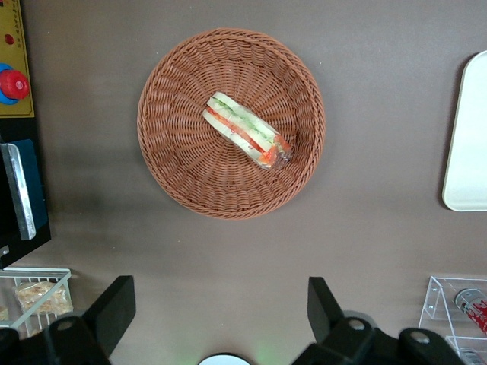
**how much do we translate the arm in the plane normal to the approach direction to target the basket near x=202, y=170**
left 2.5 in; up 0.8 in

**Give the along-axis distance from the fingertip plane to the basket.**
14.4 in

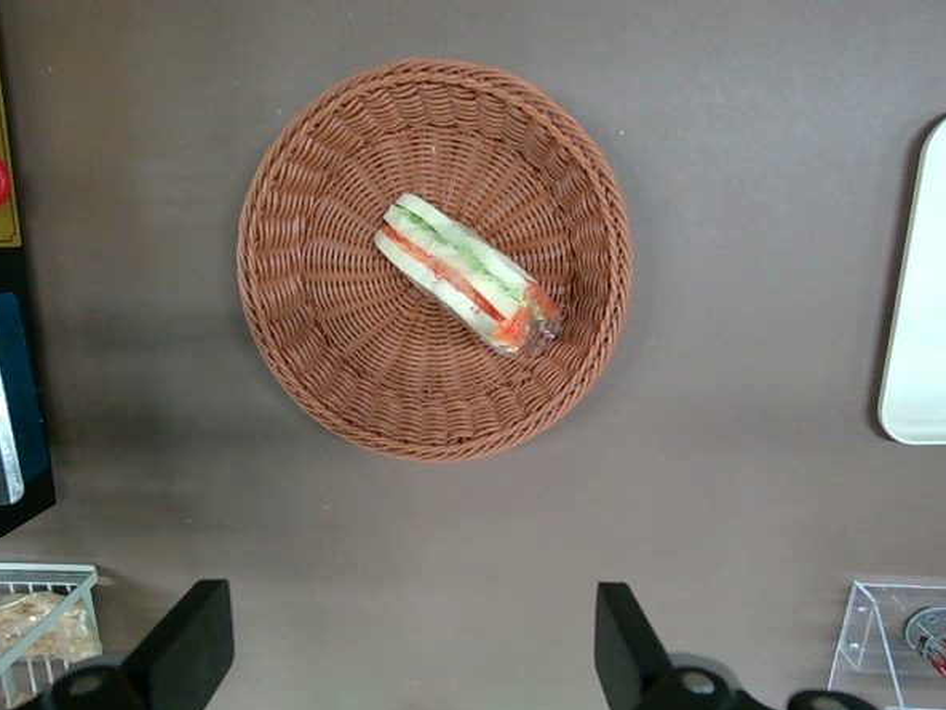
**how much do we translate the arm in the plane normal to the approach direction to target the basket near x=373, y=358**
left 2.5 in; up 0.8 in

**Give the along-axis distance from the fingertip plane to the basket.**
14.4 in

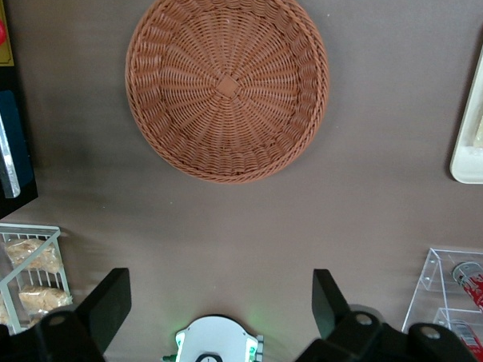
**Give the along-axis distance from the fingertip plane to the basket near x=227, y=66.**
13.3 in

